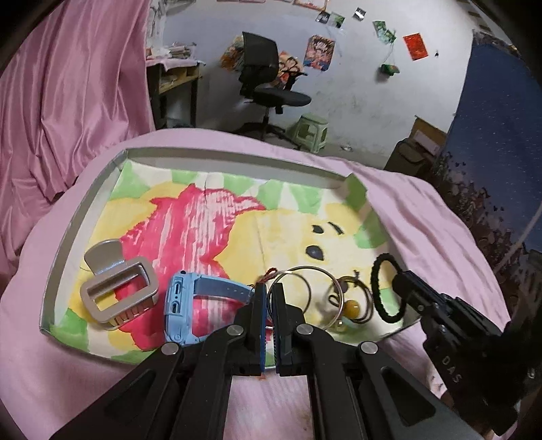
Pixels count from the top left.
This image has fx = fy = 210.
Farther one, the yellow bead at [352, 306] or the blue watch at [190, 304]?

the yellow bead

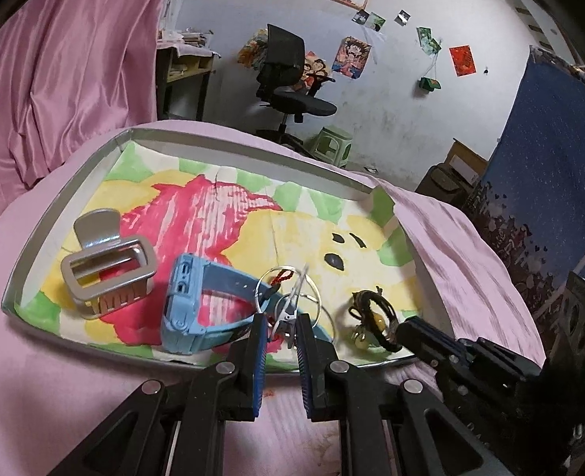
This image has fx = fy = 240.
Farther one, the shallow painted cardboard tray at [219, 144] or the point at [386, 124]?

the point at [386, 124]

